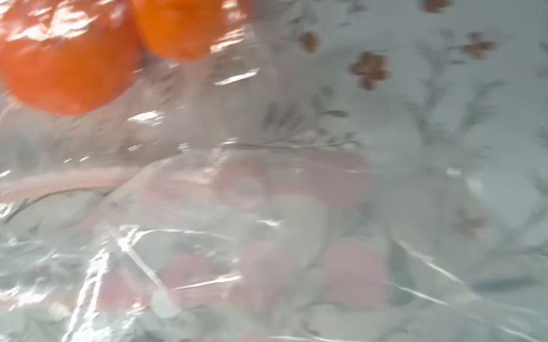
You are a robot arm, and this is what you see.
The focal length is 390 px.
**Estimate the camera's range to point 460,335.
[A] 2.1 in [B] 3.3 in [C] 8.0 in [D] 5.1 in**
C

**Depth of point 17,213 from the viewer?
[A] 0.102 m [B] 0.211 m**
B

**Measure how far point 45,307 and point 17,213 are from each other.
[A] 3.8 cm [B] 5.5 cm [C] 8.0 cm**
B

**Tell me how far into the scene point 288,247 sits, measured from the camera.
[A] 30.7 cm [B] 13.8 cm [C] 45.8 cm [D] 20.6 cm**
D

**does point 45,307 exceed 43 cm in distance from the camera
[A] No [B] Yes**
A

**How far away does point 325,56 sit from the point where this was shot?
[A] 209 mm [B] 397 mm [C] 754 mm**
A

